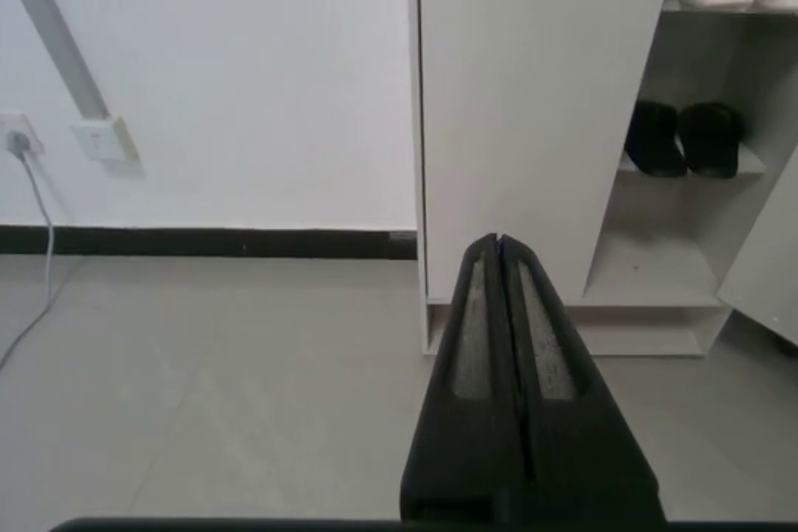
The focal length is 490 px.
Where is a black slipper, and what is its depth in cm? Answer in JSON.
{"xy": [708, 120], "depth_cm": 74.1}
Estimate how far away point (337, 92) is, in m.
0.819
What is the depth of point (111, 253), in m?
1.028
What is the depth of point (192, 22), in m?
0.742
